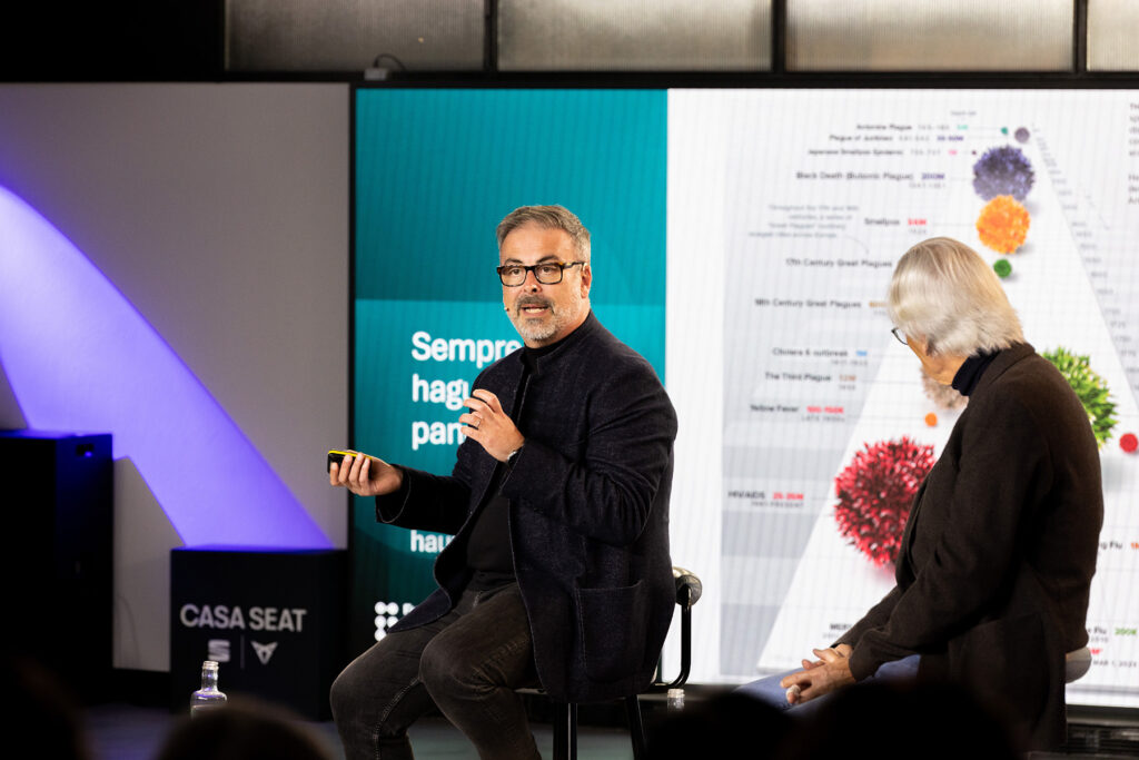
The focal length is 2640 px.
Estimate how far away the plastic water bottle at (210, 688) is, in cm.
685.5
